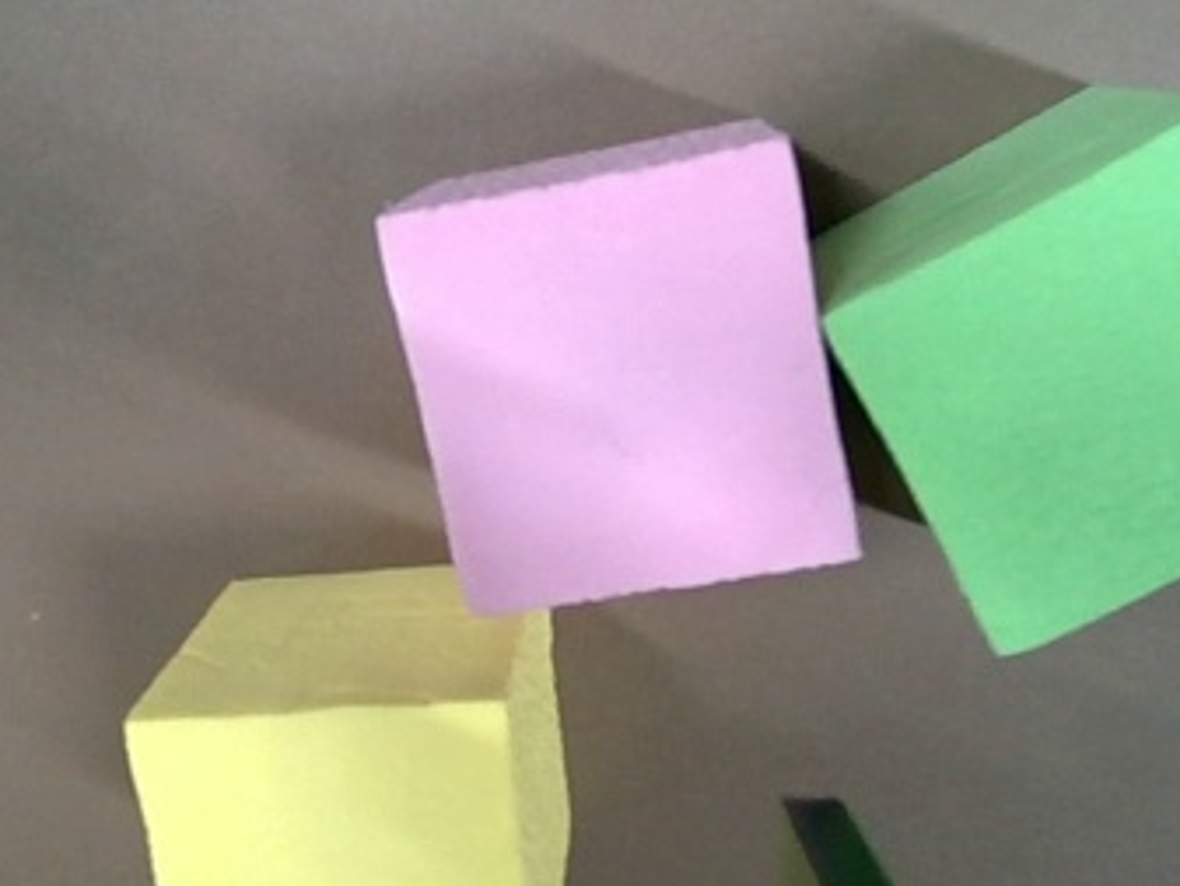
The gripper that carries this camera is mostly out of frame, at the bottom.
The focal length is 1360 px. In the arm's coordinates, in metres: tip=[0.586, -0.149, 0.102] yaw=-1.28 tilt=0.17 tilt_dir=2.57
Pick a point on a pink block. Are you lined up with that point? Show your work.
Pink block: at (604, 306)
Going straight down, the gripper lands at: (441, 676)
Error right in the image ≈ 0.025 m
Error up in the image ≈ 0.060 m
Image right, in the arm's axes = (cos(yaw), sin(yaw)) = (cos(-1.28), sin(-1.28)) = (0.287, -0.958)
Image up, in the arm's axes = (-sin(yaw), cos(yaw)) = (0.958, 0.287)
Move = error right * image right + error up * image up = 0.025 * (0.287, -0.958) + 0.060 * (0.958, 0.287) = (0.065, -0.007) m
New position = tip + move = (0.586, -0.149) + (0.065, -0.007) = (0.651, -0.156) m
Distance to move = sqrt(0.065^2 + (-0.007)^2) = 0.065 m
Lined up (within 0.02 m)? 0.065 >= 0.02, so no
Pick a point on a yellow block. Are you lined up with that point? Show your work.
Yellow block: at (348, 744)
Going straight down, the gripper lands at: (441, 676)
Error right in the image ≈ -0.015 m
Error up in the image ≈ -0.010 m
Image right, in the arm's axes = (cos(yaw), sin(yaw)) = (cos(-1.28), sin(-1.28)) = (0.287, -0.958)
Image up, in the arm's axes = (-sin(yaw), cos(yaw)) = (0.958, 0.287)
Move = error right * image right + error up * image up = -0.015 * (0.287, -0.958) + (-0.010) * (0.958, 0.287) = (-0.014, 0.011) m
New position = tip + move = (0.586, -0.149) + (-0.014, 0.011) = (0.572, -0.138) m
Distance to move = sqrt((-0.014)^2 + 0.011^2) = 0.018 m
Lined up (within 0.02 m)? 0.018 < 0.02, so yes
